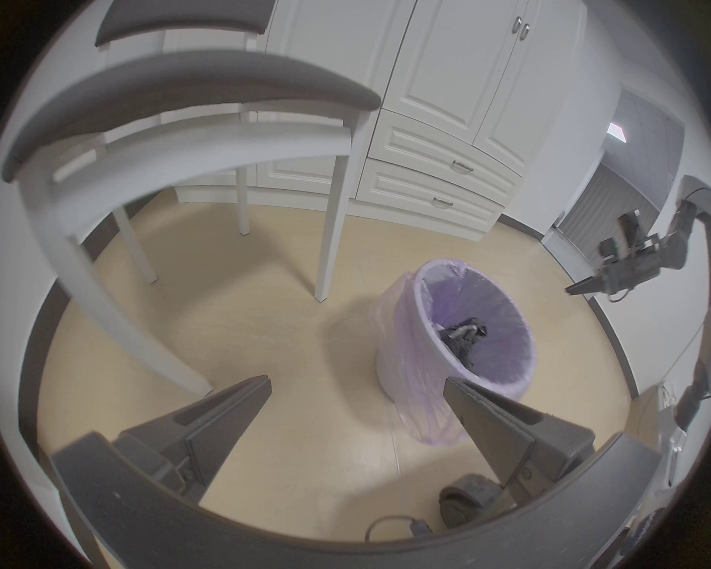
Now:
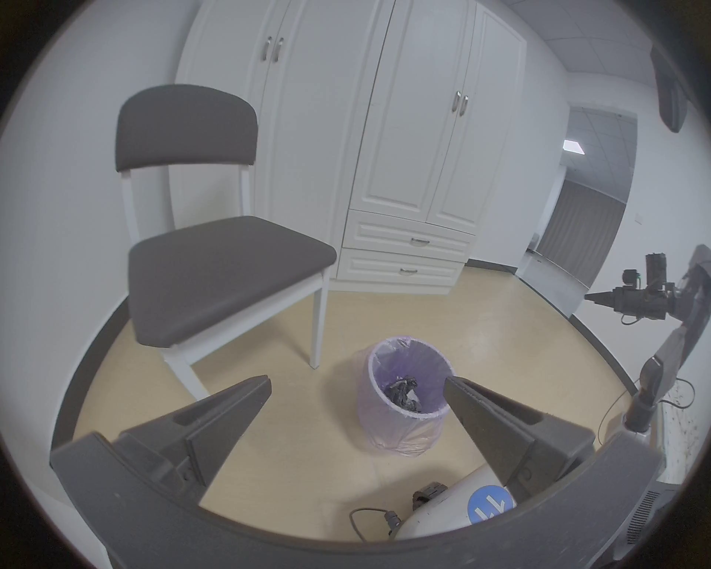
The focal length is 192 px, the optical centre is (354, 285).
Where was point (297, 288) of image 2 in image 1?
[310, 129]
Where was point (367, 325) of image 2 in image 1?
[390, 257]
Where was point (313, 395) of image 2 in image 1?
[317, 338]
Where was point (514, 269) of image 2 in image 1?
[541, 236]
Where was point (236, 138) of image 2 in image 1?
out of view
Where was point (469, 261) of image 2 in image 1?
[502, 215]
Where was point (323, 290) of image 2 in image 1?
[351, 164]
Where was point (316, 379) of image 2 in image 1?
[322, 316]
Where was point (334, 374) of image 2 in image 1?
[347, 311]
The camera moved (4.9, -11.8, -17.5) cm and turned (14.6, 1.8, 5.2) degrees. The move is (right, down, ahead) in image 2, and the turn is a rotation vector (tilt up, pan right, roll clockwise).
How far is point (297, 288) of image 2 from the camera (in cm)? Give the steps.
In image 1: (310, 129)
Lens distortion: too large to triangulate
Estimated depth ≈ 37.3 cm
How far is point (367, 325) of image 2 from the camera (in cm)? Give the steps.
In image 1: (390, 257)
Lens distortion: small
Without the rotation = (390, 257) rotated by (-14.6, -1.8, -5.2) degrees = (383, 303)
Parallax in y = 303 − 325 = -22 px
Pixels from centre = 303 − 285 = 18 px
Depth = (focal length × move down − pixels from centre × move ahead) ÷ parallax = (192 × (-11.8) − 18 × (-17.5)) ÷ (-22) = (-2265.6 − (-315)) ÷ (-22) = -1950.6 ÷ (-22) = 88.7 cm
